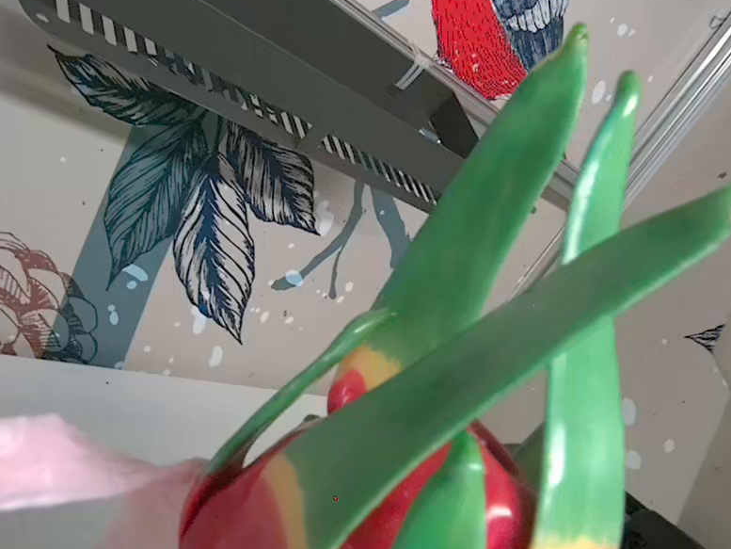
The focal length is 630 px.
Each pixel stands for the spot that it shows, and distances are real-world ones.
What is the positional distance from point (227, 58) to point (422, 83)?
0.276 metres

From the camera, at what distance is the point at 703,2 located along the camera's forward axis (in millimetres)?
852

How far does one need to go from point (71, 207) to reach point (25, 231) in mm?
46

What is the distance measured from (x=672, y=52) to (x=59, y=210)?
2.536ft

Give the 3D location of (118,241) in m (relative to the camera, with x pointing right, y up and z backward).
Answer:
(-0.250, 0.028, -0.635)

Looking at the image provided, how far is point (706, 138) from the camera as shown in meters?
0.894

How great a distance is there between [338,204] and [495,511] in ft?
2.175

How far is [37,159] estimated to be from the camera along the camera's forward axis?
55.5 centimetres

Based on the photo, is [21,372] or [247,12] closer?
[247,12]

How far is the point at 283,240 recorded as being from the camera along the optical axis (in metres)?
0.748

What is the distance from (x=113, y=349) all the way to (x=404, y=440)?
66.6cm

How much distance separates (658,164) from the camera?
928mm

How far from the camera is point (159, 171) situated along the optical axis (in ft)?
2.041

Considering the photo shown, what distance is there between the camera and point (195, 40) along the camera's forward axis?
1.291ft

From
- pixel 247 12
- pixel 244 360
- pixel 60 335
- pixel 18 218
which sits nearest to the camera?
pixel 247 12

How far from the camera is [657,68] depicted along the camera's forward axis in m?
0.882

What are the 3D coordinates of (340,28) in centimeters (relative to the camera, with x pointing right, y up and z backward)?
(-2.3, 19.2, -56.8)

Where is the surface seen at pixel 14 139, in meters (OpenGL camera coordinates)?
(-0.296, 0.103, -0.538)

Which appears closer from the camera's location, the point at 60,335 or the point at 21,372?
the point at 21,372

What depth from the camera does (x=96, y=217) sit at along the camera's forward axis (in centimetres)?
61.1

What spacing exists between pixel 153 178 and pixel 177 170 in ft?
0.079

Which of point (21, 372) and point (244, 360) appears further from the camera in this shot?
point (244, 360)

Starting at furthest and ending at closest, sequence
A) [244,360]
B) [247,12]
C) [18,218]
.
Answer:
[244,360], [18,218], [247,12]
